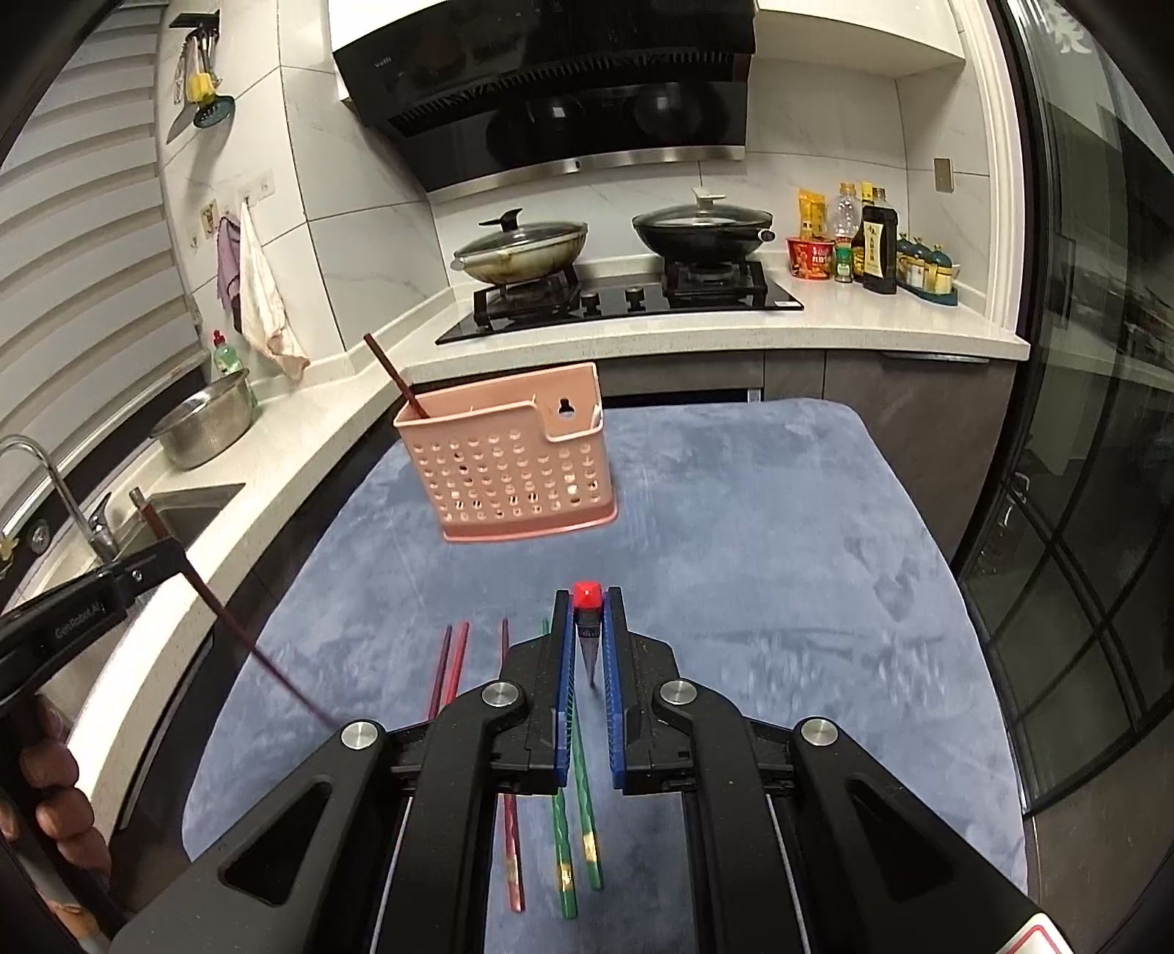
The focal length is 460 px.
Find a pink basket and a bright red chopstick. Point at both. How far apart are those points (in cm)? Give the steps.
Pink basket: pixel (507, 455), depth ≈ 40.2 cm
Bright red chopstick: pixel (515, 882), depth ≈ 20.0 cm
Offset in the image plane ≈ 27.4 cm
Depth offset = 40.2 − 20.0 = 20.2 cm
Straight-line distance = √(offset in the image plane² + depth offset²) = √(27.4² + 20.2²) = 34.0 cm
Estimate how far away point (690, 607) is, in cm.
36.1
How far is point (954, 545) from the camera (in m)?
0.955
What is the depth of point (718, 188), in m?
1.026
